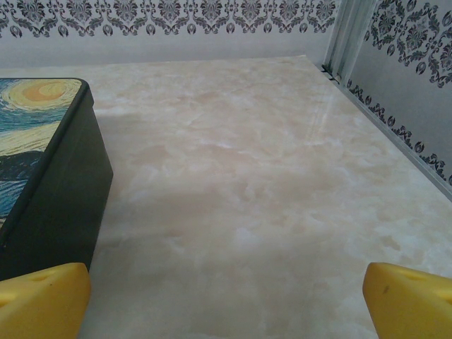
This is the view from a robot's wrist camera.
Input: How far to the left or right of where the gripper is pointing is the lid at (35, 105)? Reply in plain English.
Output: To be in line with the lid at (35, 105), the fingertips should slide 11.4 cm left.
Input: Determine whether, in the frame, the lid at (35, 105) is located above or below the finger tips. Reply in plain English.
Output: In the frame, the lid at (35, 105) is above the finger tips.
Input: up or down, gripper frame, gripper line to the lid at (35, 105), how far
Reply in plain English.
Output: The gripper-frame vertical offset from the gripper line to the lid at (35, 105) comes out to 3.7 cm up.
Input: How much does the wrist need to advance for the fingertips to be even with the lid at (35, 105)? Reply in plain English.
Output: The approach depth from the fingertips to the lid at (35, 105) is about 9.6 cm.
